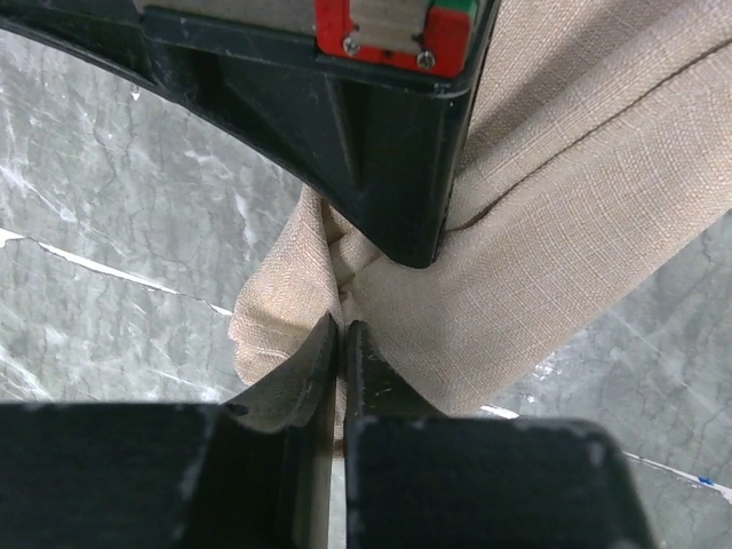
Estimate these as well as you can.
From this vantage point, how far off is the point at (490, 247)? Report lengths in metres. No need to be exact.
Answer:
Maybe 0.14 metres.
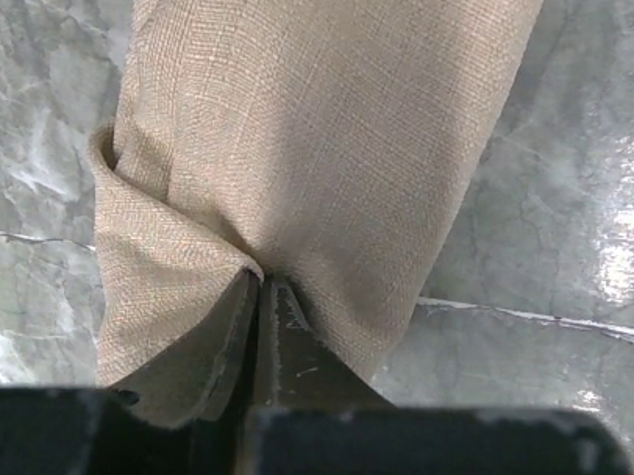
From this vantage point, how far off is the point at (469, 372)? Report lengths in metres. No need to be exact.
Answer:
Maybe 0.15 metres.
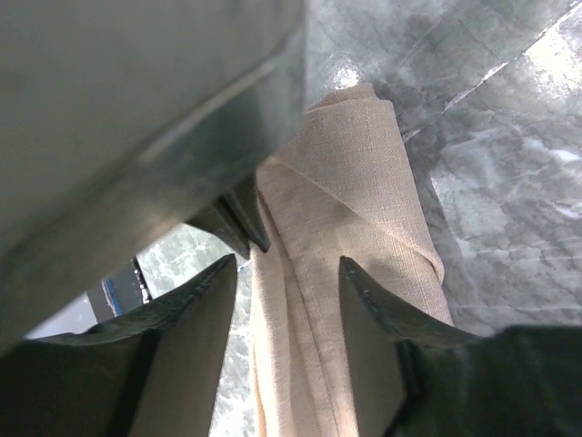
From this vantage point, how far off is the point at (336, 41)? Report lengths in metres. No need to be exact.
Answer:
Maybe 0.18 metres.
